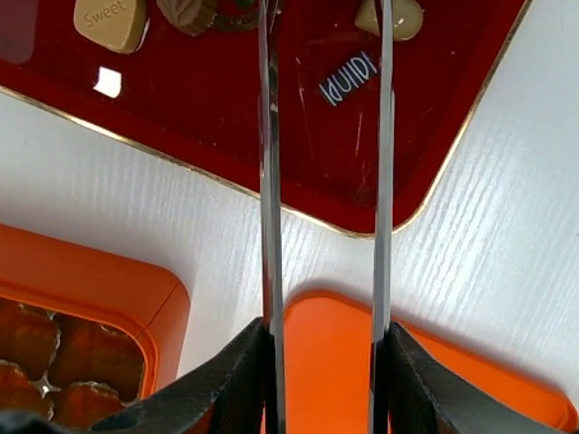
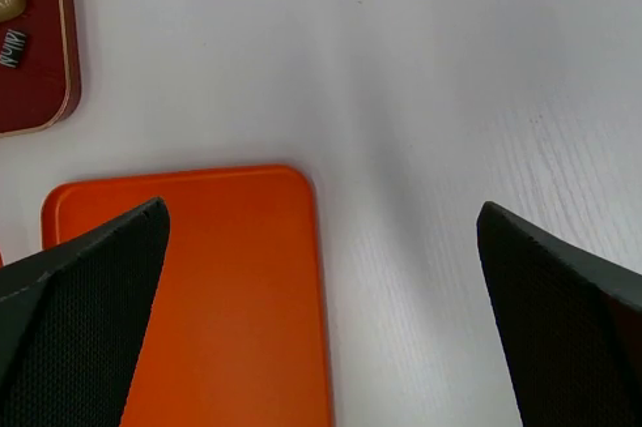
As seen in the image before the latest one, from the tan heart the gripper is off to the left.
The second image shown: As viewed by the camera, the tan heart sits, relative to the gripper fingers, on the left.
